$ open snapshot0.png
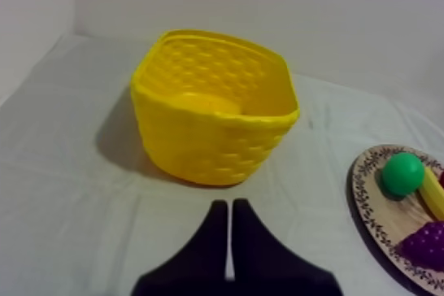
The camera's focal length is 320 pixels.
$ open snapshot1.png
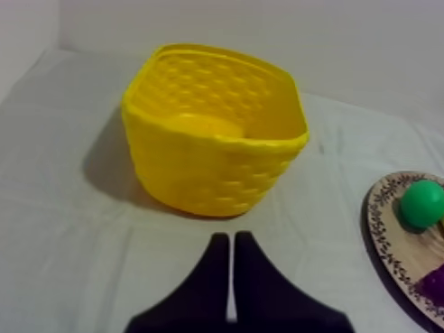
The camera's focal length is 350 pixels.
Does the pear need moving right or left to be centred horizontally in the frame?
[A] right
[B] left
B
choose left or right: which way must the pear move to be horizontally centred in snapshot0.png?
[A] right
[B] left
B
